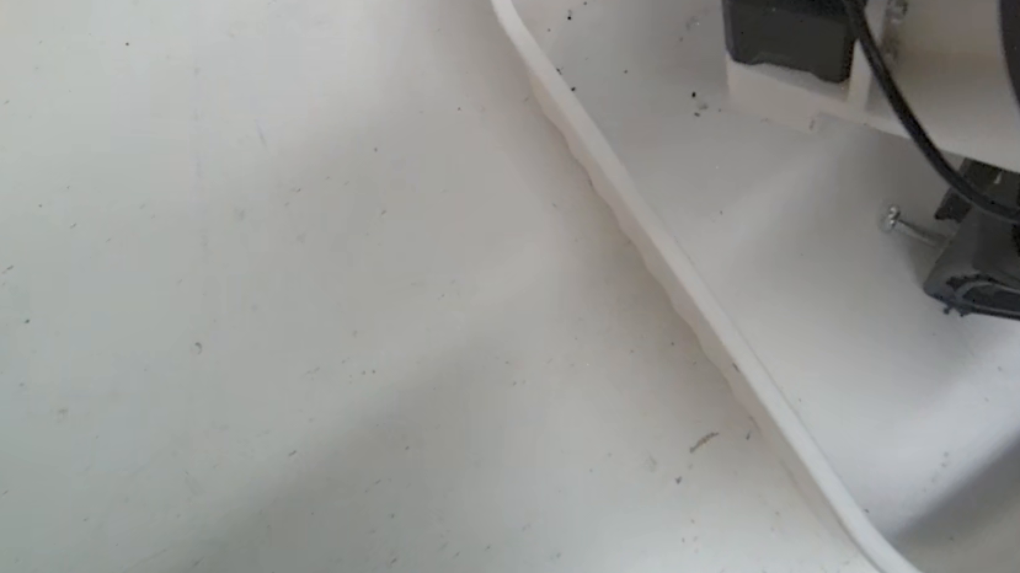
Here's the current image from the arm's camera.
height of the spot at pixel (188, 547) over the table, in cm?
0.0 cm.
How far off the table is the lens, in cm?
27.5 cm.
